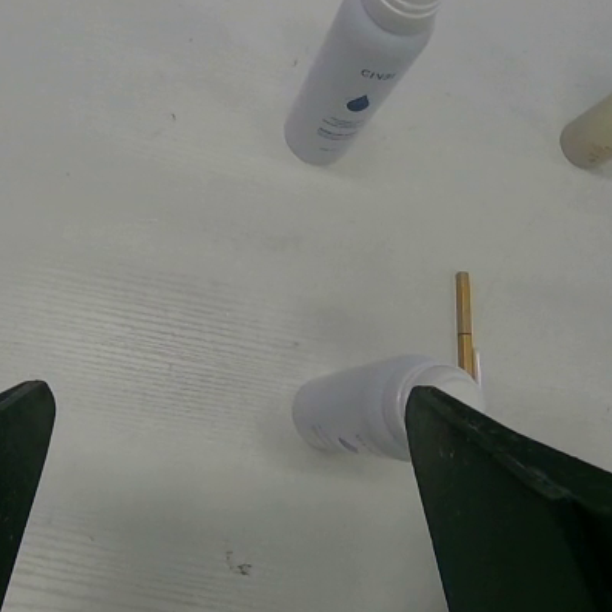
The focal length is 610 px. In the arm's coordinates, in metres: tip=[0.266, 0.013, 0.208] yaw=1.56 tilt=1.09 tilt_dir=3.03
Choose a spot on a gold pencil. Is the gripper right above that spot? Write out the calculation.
Gold pencil: at (463, 318)
Going straight down, the gripper lands at: (175, 426)
Offset right in the picture ≈ 0.176 m
Offset up in the picture ≈ 0.068 m
Picture right, in the arm's axes = (cos(yaw), sin(yaw)) = (cos(1.56), sin(1.56)) = (0.011, 1.000)
Picture up, in the arm's axes = (-sin(yaw), cos(yaw)) = (-1.000, 0.011)
Move = offset right × picture right + offset up × picture up = 0.176 × (0.011, 1.000) + 0.068 × (-1.000, 0.011) = (-0.066, 0.177) m
New position = tip + move = (0.266, 0.013) + (-0.066, 0.177) = (0.200, 0.190) m
Length of the move = √((-0.066)² + 0.177²) = 0.189 m
Lined up (within 0.02 m)? 0.189 ≥ 0.02, so no
